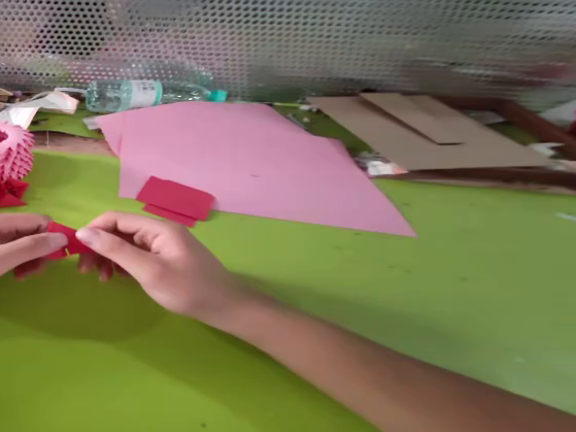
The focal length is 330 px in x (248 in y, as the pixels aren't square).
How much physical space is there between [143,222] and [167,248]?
30 millimetres

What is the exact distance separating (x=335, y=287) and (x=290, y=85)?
20.96 inches

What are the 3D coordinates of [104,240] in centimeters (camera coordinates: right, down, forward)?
(-9.9, 2.7, 22.6)

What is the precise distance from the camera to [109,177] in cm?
37.7

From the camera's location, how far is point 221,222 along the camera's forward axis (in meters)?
0.407

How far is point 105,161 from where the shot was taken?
0.394m

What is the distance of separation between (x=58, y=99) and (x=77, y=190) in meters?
0.254

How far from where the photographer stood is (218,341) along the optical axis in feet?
0.956

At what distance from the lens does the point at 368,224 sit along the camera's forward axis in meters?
0.507

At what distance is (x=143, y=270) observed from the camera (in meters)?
0.229

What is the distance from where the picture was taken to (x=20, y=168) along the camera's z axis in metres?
0.302

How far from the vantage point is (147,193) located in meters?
0.387

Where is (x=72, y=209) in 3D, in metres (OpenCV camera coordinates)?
(-0.173, -0.003, 0.316)

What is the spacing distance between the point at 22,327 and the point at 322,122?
0.612m

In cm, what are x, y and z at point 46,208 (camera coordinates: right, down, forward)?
(-19.7, -0.3, 29.9)

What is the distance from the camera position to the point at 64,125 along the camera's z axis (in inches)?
16.64

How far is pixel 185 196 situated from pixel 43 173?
0.544ft
